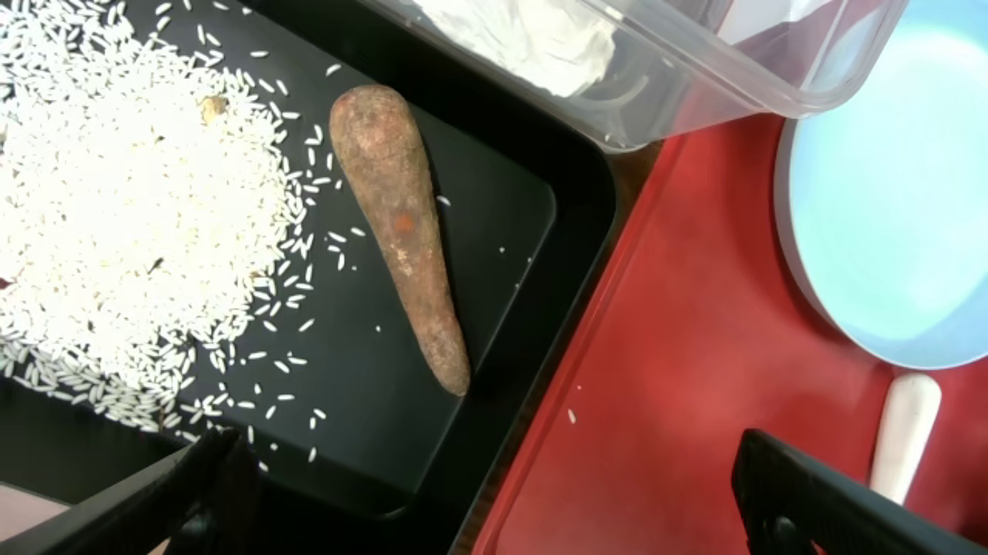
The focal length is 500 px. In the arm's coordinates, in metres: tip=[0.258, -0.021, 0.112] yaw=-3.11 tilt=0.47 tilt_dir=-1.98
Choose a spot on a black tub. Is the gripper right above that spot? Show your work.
Black tub: pixel (378, 500)
Where the gripper would land: (434, 355)
Error right in the picture ≈ -0.021 m
Error up in the picture ≈ -0.065 m
Picture right, in the arm's axes = (cos(yaw), sin(yaw)) = (cos(-3.11), sin(-3.11)) = (-1.000, -0.032)
Picture up, in the arm's axes = (-sin(yaw), cos(yaw)) = (0.032, -1.000)
Move = error right × picture right + error up × picture up = -0.021 × (-1.000, -0.032) + (-0.065) × (0.032, -1.000) = (0.019, 0.066) m
Goal = tip + move = (0.258, -0.021) + (0.019, 0.066) = (0.277, 0.045) m
Distance to move = √(0.019² + 0.066²) = 0.069 m
Lined up (within 0.02 m)? 0.069 ≥ 0.02, so no
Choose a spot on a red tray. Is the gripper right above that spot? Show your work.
Red tray: pixel (704, 356)
Where the gripper would land: (434, 355)
Error right in the picture ≈ 0.134 m
Error up in the picture ≈ -0.007 m
Picture right, in the arm's axes = (cos(yaw), sin(yaw)) = (cos(-3.11), sin(-3.11)) = (-1.000, -0.032)
Picture up, in the arm's axes = (-sin(yaw), cos(yaw)) = (0.032, -1.000)
Move = error right × picture right + error up × picture up = 0.134 × (-1.000, -0.032) + (-0.007) × (0.032, -1.000) = (-0.134, 0.003) m
Goal = tip + move = (0.258, -0.021) + (-0.134, 0.003) = (0.124, -0.018) m
Distance to move = √((-0.134)² + 0.003²) = 0.134 m
Lined up (within 0.02 m)? 0.134 ≥ 0.02, so no
